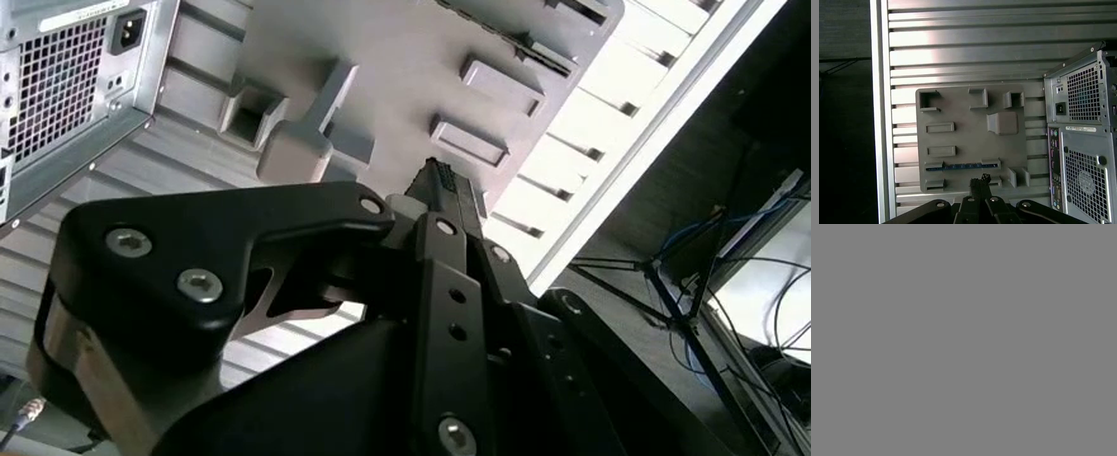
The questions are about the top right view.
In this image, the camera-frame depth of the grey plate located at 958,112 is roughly 15 inches.
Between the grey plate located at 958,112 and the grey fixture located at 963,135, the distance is 2 inches.
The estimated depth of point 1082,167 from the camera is 10 inches.
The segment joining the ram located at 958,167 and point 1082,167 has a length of 8 inches.
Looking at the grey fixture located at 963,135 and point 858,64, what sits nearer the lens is the grey fixture located at 963,135.
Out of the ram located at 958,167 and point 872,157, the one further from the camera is point 872,157.
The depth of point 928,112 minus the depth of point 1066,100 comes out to 2 inches.
